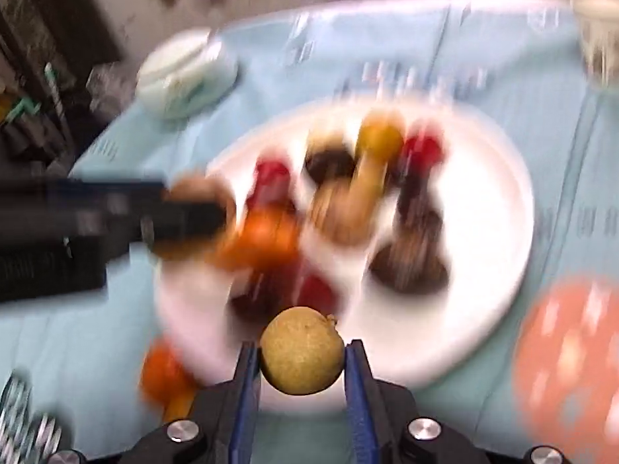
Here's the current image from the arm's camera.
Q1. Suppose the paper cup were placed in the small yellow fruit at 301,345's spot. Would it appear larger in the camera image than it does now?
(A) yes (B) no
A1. A

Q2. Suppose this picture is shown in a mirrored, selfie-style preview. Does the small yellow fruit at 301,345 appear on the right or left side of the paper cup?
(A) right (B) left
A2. A

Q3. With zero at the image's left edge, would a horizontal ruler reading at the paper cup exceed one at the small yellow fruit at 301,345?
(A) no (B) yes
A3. B

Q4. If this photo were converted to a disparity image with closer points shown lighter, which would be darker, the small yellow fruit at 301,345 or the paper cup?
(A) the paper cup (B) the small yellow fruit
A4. A

